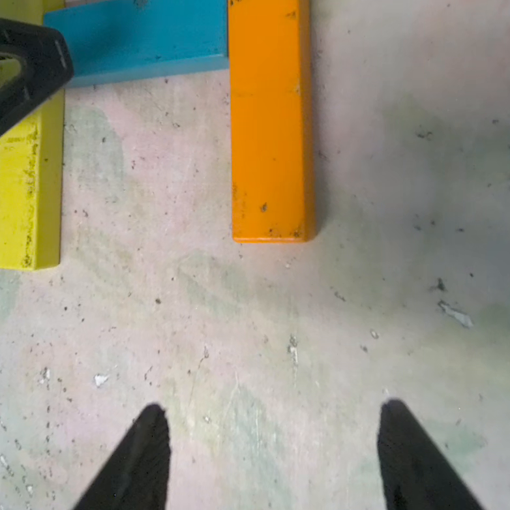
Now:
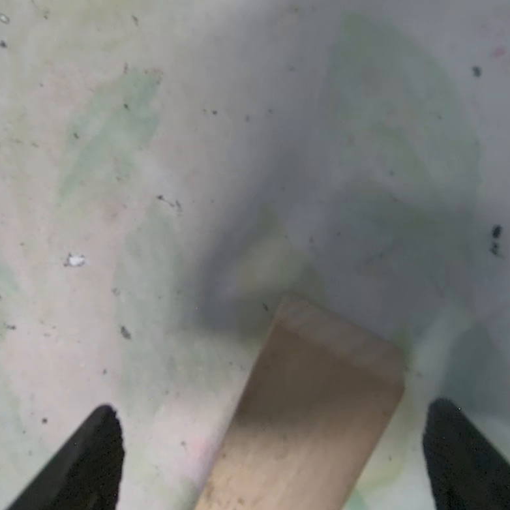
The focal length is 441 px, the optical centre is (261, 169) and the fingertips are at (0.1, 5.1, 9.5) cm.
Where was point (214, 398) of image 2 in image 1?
out of view
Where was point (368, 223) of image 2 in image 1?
out of view
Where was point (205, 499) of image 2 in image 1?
out of view
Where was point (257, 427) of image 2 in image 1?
out of view
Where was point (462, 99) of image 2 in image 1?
out of view
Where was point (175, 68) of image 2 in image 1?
[499, 446]
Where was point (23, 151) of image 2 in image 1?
[344, 423]
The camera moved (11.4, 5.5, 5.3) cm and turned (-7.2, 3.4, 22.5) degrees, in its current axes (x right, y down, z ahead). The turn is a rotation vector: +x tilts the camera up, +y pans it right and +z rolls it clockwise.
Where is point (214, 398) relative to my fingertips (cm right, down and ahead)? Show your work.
Same point in image 1: out of view, so can't triangulate
Estimated depth ≈ 11.9 cm
Right of the camera ≈ -1.3 cm
Down from the camera ≈ 5.8 cm
Offset = (right, down, depth) - fingertips = (-1.3, 5.8, 11.9) - (0.1, 5.1, 9.5) = (-1.4, 0.7, 2.4) cm
Between the fingers? no
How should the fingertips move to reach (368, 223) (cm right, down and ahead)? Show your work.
Same point in image 1: out of view, so can't triangulate
Estimated depth ≈ 10.0 cm
Right of the camera = (x - centre x) × depth / focal length = (368 - 261) × 10.0 / 441 = 2.4 cm
Down from the camera = (y - centre y) × depth / focal length = (223 - 169) × 10.0 / 441 = 1.2 cm
Offset = (right, down, depth) - fingertips = (2.4, 1.2, 10.0) - (0.1, 5.1, 9.5) = (2.3, -3.9, 0.5) cm
Between the fingers? no
